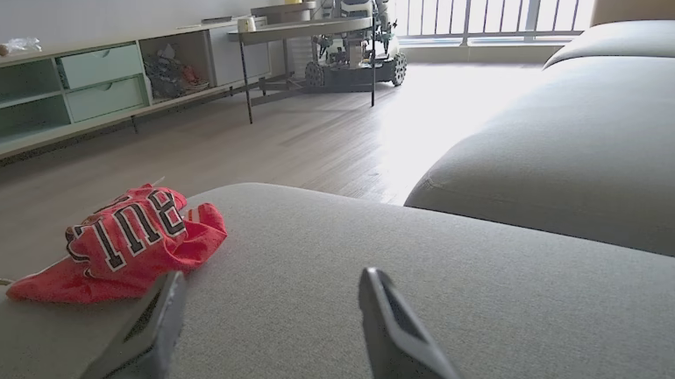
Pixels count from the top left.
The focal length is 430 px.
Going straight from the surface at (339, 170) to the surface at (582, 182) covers 1.01 m.
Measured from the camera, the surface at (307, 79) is 2.66 m away.
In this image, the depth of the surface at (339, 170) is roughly 1.53 m.
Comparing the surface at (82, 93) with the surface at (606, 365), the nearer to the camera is the surface at (606, 365).
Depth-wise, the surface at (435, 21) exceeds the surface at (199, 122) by 0.93 m.
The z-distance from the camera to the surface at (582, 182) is 0.56 m.
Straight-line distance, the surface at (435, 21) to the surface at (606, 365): 3.23 m.
